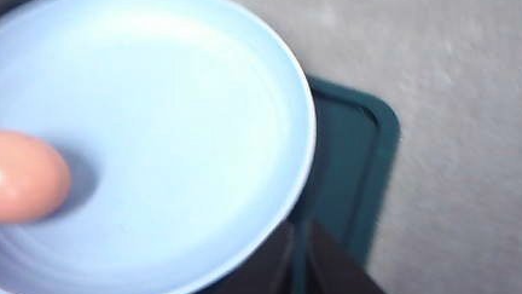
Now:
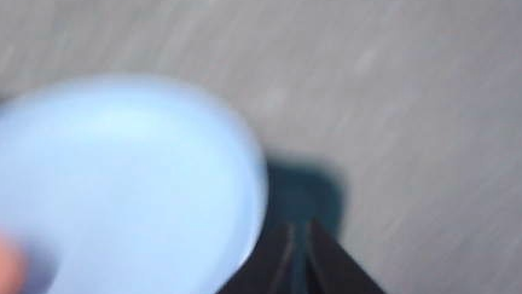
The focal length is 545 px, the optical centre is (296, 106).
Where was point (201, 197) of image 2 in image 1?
[247, 120]
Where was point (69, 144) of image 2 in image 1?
[107, 47]
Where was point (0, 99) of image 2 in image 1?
out of view
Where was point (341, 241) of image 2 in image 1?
[392, 180]
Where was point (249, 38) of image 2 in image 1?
out of view
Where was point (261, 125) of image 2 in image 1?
[312, 43]
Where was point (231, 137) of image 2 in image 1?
[283, 57]
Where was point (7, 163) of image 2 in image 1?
[42, 62]
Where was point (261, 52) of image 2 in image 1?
out of view
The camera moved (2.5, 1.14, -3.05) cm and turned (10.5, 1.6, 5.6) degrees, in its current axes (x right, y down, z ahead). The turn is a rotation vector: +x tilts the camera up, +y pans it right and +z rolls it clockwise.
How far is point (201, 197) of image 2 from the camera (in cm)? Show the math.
Same point in image 1: (247, 120)
Lens distortion: small
Corrected for the turn = (247, 120) rotated by (-10.5, -1.6, -5.6) degrees = (237, 227)
Disparity in x = 237 - 201 = 36 px
Pixels from centre = 237 - 296 = -59 px
Depth = (focal length * move right - pixels from centre * move ahead) / disparity = (545 * 2.5 - (-59) * (-3.05)) / 36 = (1362.5 - 179.95) / 36 = 1182.55 / 36 = 32.8 cm
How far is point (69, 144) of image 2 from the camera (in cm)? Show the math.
Same point in image 1: (107, 47)
Lens distortion: small
Corrected for the turn = (107, 47) rotated by (-10.5, -1.6, -5.6) degrees = (90, 167)
Disparity in y = 167 - 144 = 23 px
Pixels from centre = 167 - 106 = 61 px
Depth = (focal length * move down - pixels from centre * move ahead) / disparity = (545 * 1.14 - 61 * (-3.05)) / 23 = (621.3 - (-186.05)) / 23 = 807.35 / 23 = 35.1 cm
